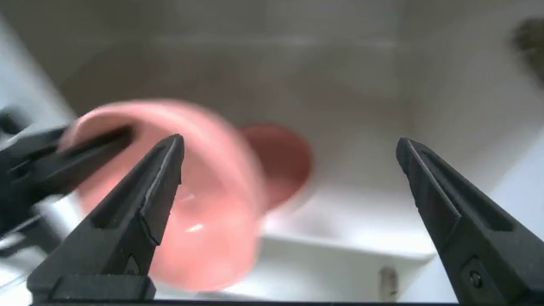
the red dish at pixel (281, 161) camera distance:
15.8 inches
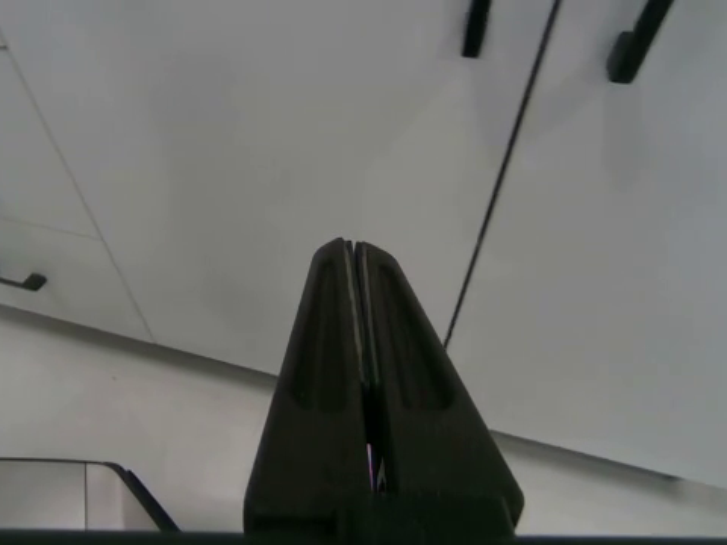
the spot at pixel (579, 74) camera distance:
12.5 inches
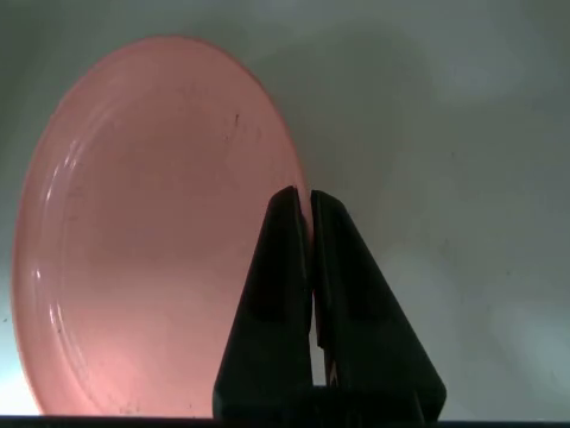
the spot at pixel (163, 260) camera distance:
6.6 inches
